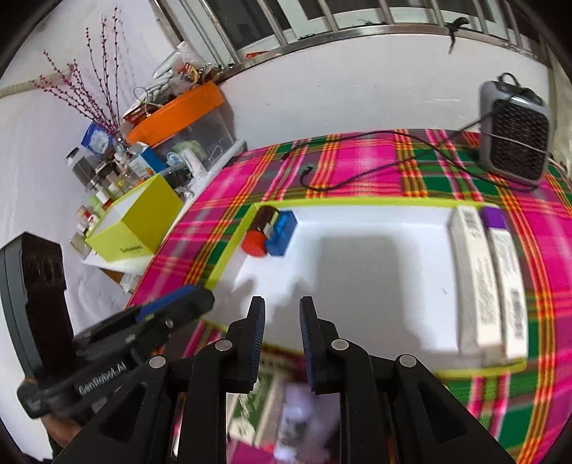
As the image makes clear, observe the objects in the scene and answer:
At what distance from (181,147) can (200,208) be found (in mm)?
236

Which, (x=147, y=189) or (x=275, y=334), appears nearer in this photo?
(x=275, y=334)

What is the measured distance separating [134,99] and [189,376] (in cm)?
94.6

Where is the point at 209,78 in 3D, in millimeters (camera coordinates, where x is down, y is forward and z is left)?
(-455, 448, 205)

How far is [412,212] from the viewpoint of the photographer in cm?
19.0

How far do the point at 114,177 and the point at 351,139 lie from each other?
2.954 ft

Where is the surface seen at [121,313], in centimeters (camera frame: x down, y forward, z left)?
(5.9, 14.5, 14.0)

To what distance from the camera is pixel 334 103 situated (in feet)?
1.59

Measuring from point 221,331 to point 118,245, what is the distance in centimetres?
34.6

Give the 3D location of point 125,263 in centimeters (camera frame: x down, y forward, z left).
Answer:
(4.2, 41.7, 37.1)

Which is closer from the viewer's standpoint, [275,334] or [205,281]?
[275,334]

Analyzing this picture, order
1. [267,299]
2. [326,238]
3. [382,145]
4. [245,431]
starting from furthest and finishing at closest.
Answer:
[382,145] > [326,238] > [267,299] > [245,431]

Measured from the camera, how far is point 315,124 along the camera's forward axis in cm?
55.2

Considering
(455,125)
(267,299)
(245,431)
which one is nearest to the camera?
(245,431)

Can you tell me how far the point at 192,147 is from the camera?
486 millimetres

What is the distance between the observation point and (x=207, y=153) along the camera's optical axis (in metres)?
0.53

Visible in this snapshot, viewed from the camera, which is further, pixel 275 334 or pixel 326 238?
pixel 326 238

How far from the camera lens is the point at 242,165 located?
471 millimetres

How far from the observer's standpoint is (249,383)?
6.5 centimetres

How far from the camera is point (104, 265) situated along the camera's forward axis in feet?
1.58

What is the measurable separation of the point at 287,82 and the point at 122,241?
0.55m

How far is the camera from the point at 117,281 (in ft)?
2.72

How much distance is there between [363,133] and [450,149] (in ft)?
0.55
